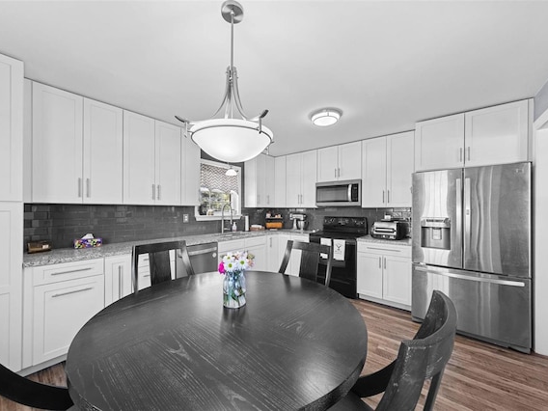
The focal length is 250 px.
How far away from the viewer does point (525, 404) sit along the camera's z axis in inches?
71.6

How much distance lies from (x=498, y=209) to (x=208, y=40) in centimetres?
304

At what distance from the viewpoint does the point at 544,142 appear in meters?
2.39

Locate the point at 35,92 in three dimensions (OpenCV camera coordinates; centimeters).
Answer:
(-209, -99, 209)

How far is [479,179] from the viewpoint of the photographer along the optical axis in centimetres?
267

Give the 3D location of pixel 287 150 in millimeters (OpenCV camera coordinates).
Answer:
(222, -1007, 4521)

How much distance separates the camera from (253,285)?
1752mm

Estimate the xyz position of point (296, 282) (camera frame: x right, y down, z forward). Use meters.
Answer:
(0.16, 0.56, 1.83)

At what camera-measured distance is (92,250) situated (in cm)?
243

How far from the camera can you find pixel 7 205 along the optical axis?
1767 mm

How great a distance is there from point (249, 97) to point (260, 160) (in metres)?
2.28

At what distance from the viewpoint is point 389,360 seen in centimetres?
227

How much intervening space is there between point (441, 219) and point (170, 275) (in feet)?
9.46

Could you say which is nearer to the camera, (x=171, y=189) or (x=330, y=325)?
(x=330, y=325)

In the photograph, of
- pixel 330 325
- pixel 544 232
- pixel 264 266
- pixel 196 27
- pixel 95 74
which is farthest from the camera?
pixel 264 266

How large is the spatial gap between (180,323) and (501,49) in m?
2.66

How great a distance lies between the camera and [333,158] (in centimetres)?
425

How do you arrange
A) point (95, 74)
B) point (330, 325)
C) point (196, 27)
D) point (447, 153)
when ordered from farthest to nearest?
point (447, 153) → point (95, 74) → point (196, 27) → point (330, 325)

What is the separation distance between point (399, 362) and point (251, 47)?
187 cm

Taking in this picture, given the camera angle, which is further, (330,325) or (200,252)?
(200,252)

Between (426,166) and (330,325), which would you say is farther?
(426,166)

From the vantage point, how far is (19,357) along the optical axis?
5.91 feet

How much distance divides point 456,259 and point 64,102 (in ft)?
14.0
